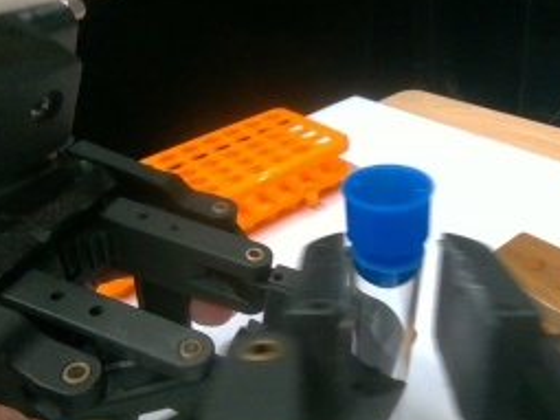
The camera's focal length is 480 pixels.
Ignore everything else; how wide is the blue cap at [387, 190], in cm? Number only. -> 1.2
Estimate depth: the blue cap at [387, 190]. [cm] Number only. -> 7.6
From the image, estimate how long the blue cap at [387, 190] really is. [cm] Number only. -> 2.0
